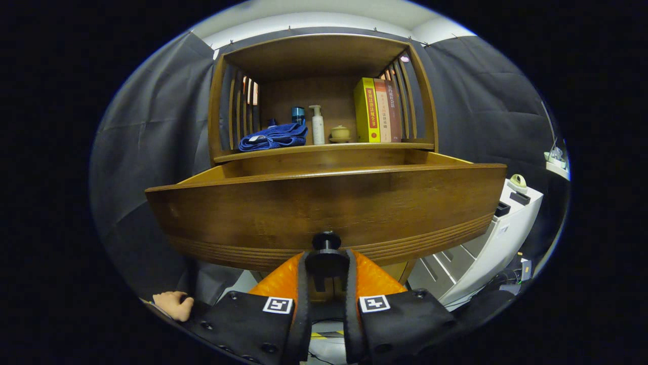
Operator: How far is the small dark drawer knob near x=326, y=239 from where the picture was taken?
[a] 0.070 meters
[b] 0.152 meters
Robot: b
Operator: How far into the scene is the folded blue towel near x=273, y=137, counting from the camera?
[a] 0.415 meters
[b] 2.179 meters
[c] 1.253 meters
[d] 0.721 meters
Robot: a
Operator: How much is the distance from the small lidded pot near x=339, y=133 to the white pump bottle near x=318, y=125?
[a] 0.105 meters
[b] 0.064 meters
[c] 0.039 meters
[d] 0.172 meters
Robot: a
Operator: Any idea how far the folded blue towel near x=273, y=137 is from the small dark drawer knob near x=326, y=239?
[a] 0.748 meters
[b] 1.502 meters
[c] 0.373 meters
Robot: c
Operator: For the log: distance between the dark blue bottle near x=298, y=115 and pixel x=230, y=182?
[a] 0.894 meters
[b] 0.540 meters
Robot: b
